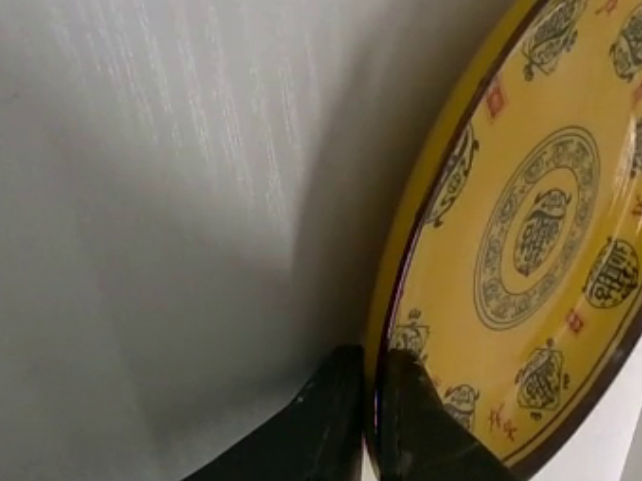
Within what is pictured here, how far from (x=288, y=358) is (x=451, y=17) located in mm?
70

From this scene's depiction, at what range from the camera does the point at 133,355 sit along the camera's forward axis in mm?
113

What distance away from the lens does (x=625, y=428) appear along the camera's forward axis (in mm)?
406

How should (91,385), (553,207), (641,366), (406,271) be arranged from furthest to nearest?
(641,366) → (553,207) → (406,271) → (91,385)

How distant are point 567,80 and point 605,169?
40mm

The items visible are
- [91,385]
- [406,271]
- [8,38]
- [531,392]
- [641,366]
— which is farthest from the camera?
[641,366]

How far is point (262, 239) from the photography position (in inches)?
4.85

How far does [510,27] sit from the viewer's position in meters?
0.127

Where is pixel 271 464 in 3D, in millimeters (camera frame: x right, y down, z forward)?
(-5, 26, 85)

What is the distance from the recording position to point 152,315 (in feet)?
0.370

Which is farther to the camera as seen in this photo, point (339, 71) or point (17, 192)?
point (339, 71)

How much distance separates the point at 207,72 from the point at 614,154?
0.121m

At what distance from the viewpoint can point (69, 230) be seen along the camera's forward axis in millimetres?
98

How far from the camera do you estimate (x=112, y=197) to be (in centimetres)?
10.0

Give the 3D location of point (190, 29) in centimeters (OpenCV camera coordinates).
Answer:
(-1.6, -2.7, 9.9)

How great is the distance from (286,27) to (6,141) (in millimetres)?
42

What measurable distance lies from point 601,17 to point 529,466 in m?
0.119

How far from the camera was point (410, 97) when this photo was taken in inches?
5.37

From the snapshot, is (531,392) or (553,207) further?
(531,392)

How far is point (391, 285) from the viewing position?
132 millimetres

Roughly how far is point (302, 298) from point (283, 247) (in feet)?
0.044

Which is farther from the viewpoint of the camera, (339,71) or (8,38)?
(339,71)

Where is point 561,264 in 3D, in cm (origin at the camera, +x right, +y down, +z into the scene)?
(6.3, 0.6, 18.8)
